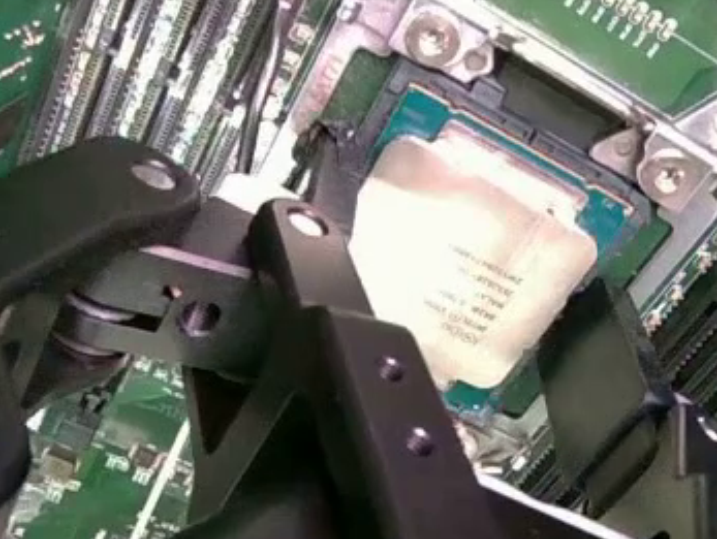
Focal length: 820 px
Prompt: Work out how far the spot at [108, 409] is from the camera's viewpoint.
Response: About 18 cm

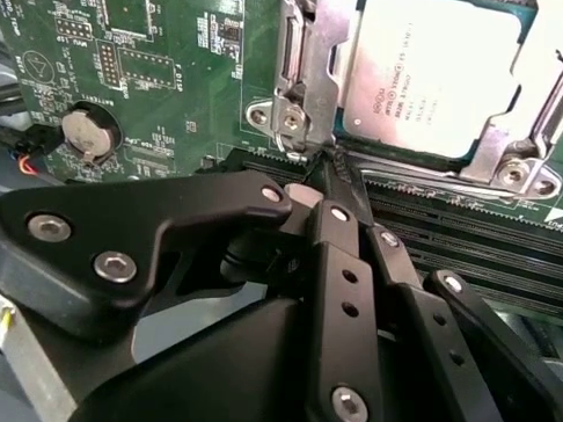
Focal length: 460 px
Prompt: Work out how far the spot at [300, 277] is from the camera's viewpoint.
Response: About 11 cm

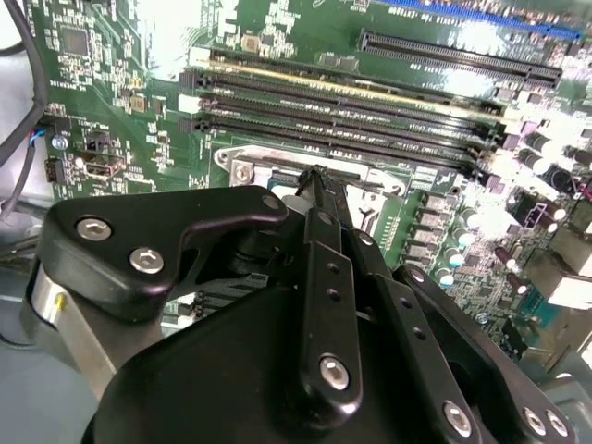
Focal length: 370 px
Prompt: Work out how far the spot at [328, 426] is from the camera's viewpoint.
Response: About 6 cm

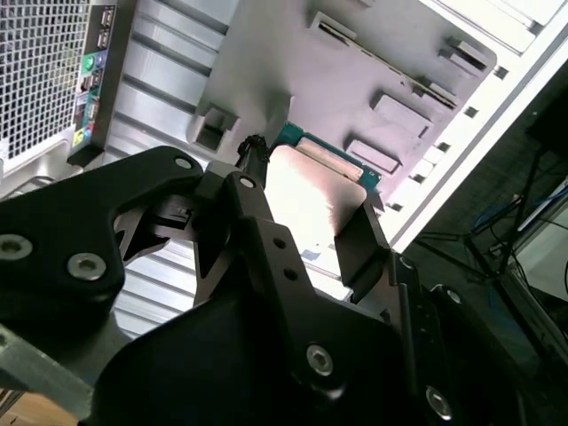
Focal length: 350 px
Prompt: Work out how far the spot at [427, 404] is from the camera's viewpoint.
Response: About 7 cm

